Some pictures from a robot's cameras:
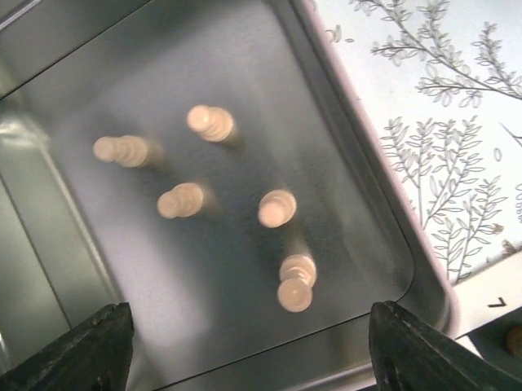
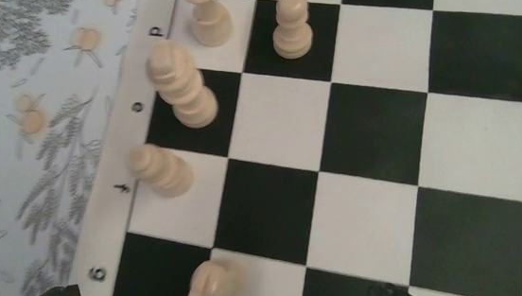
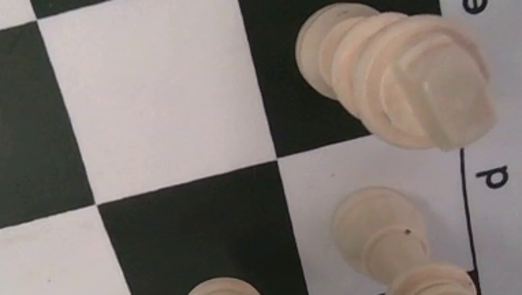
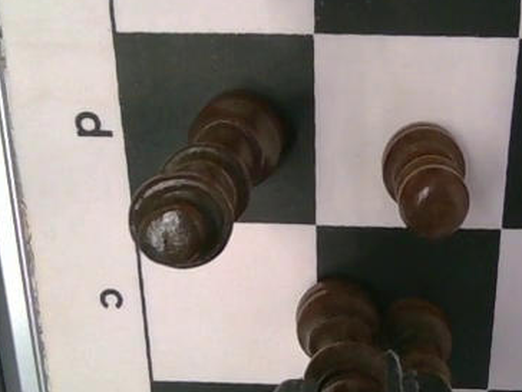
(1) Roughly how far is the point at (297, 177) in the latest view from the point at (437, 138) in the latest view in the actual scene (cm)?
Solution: 2.8 centimetres
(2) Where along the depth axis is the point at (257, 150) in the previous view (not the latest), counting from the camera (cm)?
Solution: 11.7 centimetres
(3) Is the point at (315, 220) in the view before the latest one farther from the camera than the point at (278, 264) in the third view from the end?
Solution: no
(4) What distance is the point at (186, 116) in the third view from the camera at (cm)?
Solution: 11.4 centimetres
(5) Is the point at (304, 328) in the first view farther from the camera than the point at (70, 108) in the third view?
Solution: yes
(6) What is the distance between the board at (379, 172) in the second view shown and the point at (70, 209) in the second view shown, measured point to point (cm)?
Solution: 13.0 centimetres
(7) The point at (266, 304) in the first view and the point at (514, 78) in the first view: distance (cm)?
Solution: 14.9 centimetres
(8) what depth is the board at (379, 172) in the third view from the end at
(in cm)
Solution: 16.4 centimetres
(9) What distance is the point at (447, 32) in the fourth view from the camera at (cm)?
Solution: 10.8 centimetres
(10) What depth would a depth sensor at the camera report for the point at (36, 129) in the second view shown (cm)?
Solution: 18.1 centimetres
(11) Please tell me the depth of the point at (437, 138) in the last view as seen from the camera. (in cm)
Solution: 10.8 centimetres
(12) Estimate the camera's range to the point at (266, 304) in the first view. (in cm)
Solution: 17.6 centimetres
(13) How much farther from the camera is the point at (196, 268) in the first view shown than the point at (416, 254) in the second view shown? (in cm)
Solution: 2.4 centimetres
